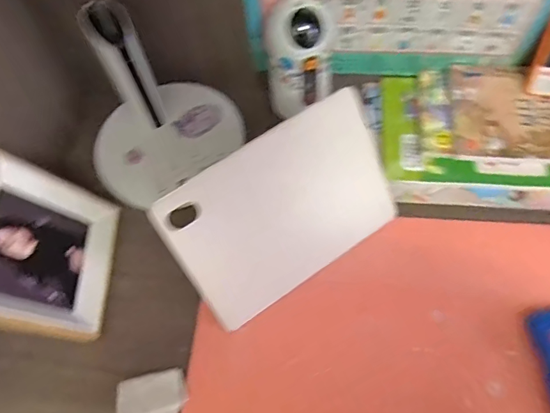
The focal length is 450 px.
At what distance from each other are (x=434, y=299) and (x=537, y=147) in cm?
24.8

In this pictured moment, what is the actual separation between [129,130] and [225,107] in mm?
147

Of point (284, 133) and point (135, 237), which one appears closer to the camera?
point (284, 133)

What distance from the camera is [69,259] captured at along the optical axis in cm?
55.8

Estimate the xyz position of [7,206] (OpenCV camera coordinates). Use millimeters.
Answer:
(-303, 0, 508)

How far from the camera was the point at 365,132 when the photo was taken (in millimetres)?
542

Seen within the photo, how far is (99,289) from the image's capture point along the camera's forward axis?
564mm

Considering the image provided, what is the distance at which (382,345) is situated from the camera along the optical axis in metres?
0.54

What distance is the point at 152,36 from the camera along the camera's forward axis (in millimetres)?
692

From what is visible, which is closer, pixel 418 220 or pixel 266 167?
pixel 266 167

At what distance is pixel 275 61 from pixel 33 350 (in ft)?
1.52

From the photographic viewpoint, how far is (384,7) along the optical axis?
23.09 inches

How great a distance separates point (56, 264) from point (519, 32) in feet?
2.16

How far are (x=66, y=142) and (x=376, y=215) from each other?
0.44 metres

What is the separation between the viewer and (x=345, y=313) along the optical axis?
0.56 m

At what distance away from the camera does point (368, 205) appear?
565 mm

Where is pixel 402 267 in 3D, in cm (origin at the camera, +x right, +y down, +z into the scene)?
(15.7, 7.5, 55.0)

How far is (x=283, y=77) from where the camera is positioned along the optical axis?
23.71 inches

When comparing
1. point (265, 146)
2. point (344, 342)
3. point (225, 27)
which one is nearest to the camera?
point (265, 146)

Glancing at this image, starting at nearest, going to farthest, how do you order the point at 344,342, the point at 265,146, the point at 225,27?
the point at 265,146, the point at 344,342, the point at 225,27

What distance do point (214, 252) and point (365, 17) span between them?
374 mm

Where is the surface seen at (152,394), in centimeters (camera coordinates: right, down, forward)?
(-14.2, 21.7, 51.7)

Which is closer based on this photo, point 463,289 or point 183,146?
point 463,289
